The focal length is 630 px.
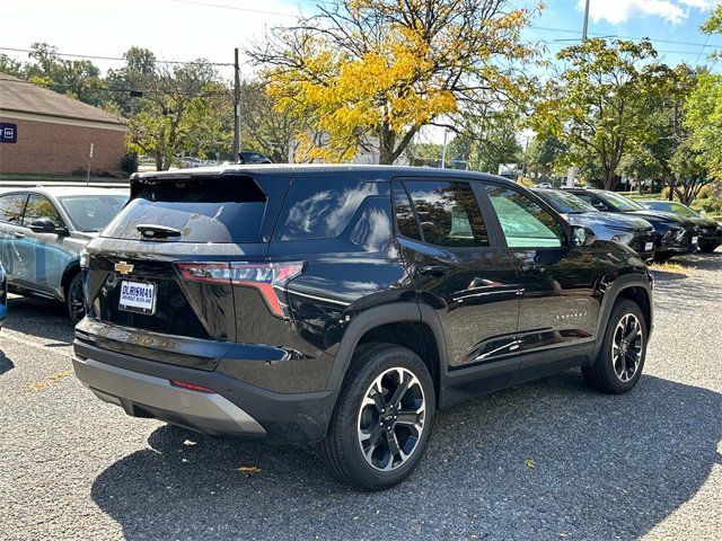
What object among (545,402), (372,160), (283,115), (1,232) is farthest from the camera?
(283,115)

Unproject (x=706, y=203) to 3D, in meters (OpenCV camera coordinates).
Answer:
(21.26, -4.13, 38.97)

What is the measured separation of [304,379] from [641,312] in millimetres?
3626

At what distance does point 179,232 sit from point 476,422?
8.48 feet

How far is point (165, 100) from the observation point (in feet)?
128

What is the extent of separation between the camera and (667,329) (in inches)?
322

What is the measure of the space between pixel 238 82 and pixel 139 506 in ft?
87.2

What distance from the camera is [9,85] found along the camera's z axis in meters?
43.3

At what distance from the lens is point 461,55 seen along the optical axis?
14.8m

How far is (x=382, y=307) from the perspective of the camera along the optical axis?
3.39 meters

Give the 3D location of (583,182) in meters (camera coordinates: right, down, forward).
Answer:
(24.24, -9.63, 68.94)

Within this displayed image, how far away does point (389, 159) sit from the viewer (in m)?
16.2

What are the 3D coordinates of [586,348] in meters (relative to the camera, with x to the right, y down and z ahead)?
(1.75, 0.61, 4.92)

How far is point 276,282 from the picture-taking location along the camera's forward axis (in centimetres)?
304

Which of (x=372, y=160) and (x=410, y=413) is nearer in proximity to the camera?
(x=410, y=413)

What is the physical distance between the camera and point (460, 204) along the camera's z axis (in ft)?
13.6

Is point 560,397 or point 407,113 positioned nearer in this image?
point 560,397

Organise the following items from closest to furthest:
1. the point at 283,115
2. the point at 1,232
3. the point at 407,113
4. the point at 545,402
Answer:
the point at 545,402 < the point at 1,232 < the point at 407,113 < the point at 283,115

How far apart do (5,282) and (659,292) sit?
10.1 metres

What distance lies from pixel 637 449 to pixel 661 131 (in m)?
42.4

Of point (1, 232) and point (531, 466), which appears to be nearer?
point (531, 466)

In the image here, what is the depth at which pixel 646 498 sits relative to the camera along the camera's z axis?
139 inches

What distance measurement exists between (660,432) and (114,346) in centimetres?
370
